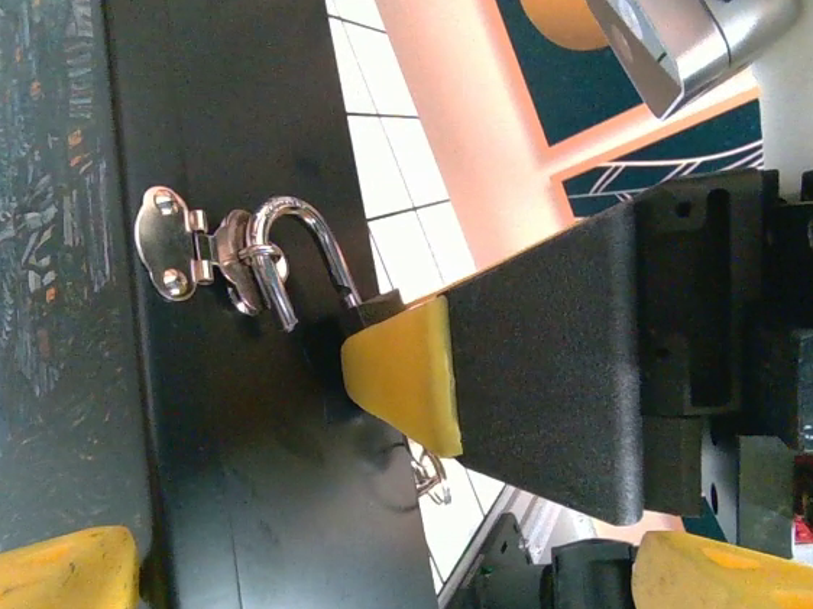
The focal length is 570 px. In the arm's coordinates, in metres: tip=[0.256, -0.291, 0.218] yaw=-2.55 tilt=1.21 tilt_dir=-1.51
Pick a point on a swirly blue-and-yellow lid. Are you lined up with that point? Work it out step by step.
Swirly blue-and-yellow lid: at (6, 288)
Where the gripper would land if lowered vertically: (265, 569)
Gap right in the picture ≈ -0.048 m
Gap up in the picture ≈ 0.052 m
Picture right, in the arm's axes = (cos(yaw), sin(yaw)) = (cos(-2.55), sin(-2.55)) = (-0.830, -0.558)
Picture up, in the arm's axes = (-sin(yaw), cos(yaw)) = (0.558, -0.830)
Move = gap right × picture right + gap up × picture up = -0.048 × (-0.830, -0.558) + 0.052 × (0.558, -0.830) = (0.069, -0.016) m
Goal = tip + move = (0.256, -0.291) + (0.069, -0.016) = (0.325, -0.307) m
Length of the move = √(0.069² + (-0.016)²) = 0.071 m
Lined up (within 0.02 m)? 0.071 ≥ 0.02, so no
